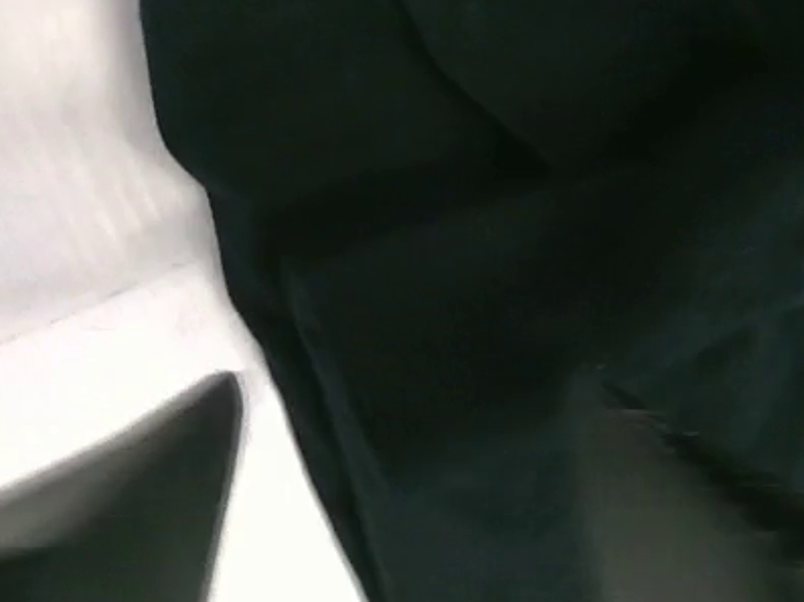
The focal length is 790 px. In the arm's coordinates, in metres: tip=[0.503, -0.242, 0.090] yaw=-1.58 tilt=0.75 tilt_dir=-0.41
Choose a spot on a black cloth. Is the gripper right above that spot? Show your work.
Black cloth: at (468, 572)
Going straight down, the gripper lands at: (319, 340)
Offset right in the picture ≈ 0.047 m
Offset up in the picture ≈ -0.077 m
Picture right, in the arm's axes = (cos(yaw), sin(yaw)) = (cos(-1.58), sin(-1.58)) = (-0.009, -1.000)
Picture up, in the arm's axes = (-sin(yaw), cos(yaw)) = (1.000, -0.009)
Move = offset right × picture right + offset up × picture up = 0.047 × (-0.009, -1.000) + (-0.077) × (1.000, -0.009) = (-0.077, -0.046) m
New position = tip + move = (0.503, -0.242) + (-0.077, -0.046) = (0.426, -0.288) m
Distance to move = √((-0.077)² + (-0.046)²) = 0.090 m
Lined up (within 0.02 m)? 0.090 ≥ 0.02, so no
